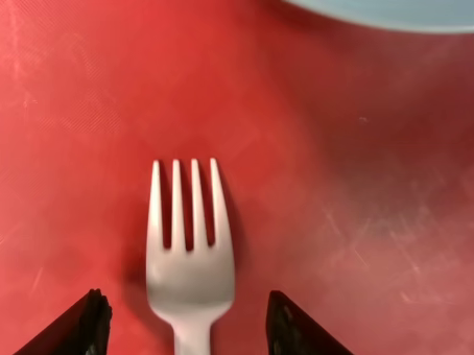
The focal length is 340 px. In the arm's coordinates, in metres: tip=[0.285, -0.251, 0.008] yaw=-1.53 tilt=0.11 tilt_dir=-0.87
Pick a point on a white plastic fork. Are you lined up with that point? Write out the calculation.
White plastic fork: pixel (189, 276)
Where the gripper would land: (183, 292)
Offset right in the picture ≈ 0.002 m
Offset up in the picture ≈ 0.005 m
Picture right, in the arm's axes = (cos(yaw), sin(yaw)) = (cos(-1.53), sin(-1.53)) = (0.041, -0.999)
Picture up, in the arm's axes = (-sin(yaw), cos(yaw)) = (0.999, 0.041)
Move = offset right × picture right + offset up × picture up = 0.002 × (0.041, -0.999) + 0.005 × (0.999, 0.041) = (0.005, -0.002) m
Goal = tip + move = (0.285, -0.251) + (0.005, -0.002) = (0.290, -0.253) m
Length of the move = √(0.005² + (-0.002)²) = 0.005 m
Lined up (within 0.02 m)? 0.005 < 0.02, so yes
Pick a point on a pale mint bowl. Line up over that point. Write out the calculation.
Pale mint bowl: pixel (421, 16)
Where the gripper would land: (183, 292)
Offset right in the picture ≈ 0.057 m
Offset up in the picture ≈ 0.075 m
Picture right, in the arm's axes = (cos(yaw), sin(yaw)) = (cos(-1.53), sin(-1.53)) = (0.041, -0.999)
Picture up, in the arm's axes = (-sin(yaw), cos(yaw)) = (0.999, 0.041)
Move = offset right × picture right + offset up × picture up = 0.057 × (0.041, -0.999) + 0.075 × (0.999, 0.041) = (0.077, -0.054) m
Goal = tip + move = (0.285, -0.251) + (0.077, -0.054) = (0.362, -0.305) m
Length of the move = √(0.077² + (-0.054)²) = 0.094 m
Lined up before moving (within 0.02 m)? 0.094 ≥ 0.02, so no
